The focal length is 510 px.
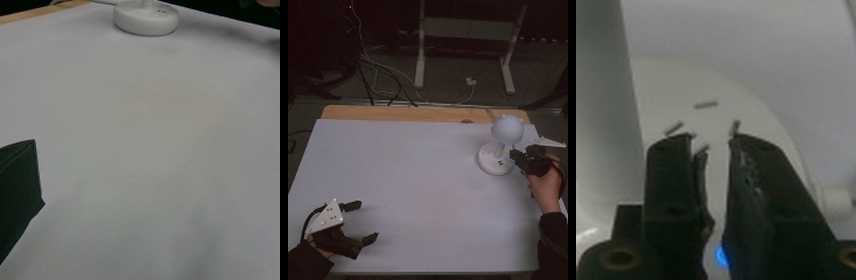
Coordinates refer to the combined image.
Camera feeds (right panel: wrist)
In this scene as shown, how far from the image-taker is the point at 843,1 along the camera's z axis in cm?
25.5

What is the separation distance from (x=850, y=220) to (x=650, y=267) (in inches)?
5.03

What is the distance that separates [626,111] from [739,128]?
0.191 feet

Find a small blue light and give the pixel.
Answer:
(718, 255)

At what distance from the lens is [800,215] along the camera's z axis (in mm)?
78

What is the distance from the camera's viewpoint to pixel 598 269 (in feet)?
0.22

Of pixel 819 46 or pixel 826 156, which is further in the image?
pixel 819 46

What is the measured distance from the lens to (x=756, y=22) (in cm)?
24.5

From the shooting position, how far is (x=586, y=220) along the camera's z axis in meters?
0.15

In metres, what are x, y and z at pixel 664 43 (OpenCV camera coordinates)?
(-0.024, -0.044, 0.237)

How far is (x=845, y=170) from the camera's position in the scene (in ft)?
0.64

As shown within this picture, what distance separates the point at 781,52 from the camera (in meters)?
0.23

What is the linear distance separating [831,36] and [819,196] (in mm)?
102

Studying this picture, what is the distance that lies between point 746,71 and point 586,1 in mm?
138

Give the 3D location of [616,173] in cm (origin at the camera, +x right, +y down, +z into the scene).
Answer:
(-2.6, 0.9, 13.4)

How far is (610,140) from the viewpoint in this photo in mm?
124
